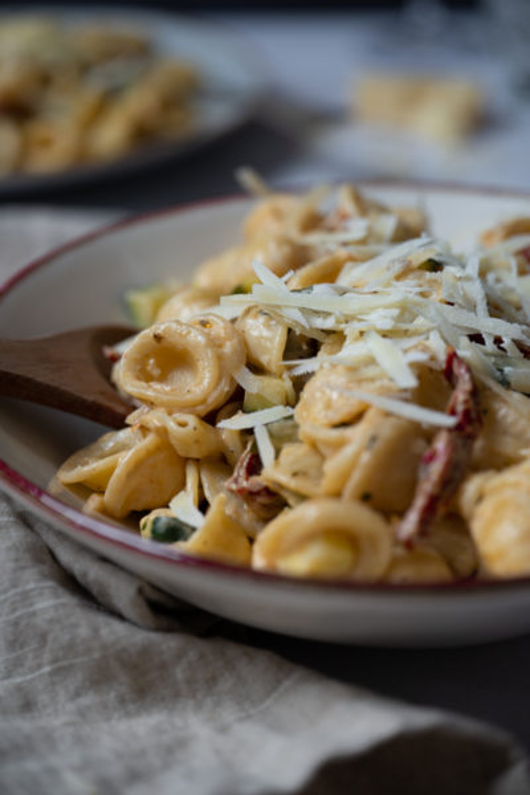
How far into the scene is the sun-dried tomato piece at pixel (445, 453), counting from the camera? 10.5 inches
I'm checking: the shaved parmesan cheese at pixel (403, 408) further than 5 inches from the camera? yes
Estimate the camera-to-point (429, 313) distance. 11.5 inches
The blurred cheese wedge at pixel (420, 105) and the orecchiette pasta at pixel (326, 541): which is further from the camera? the blurred cheese wedge
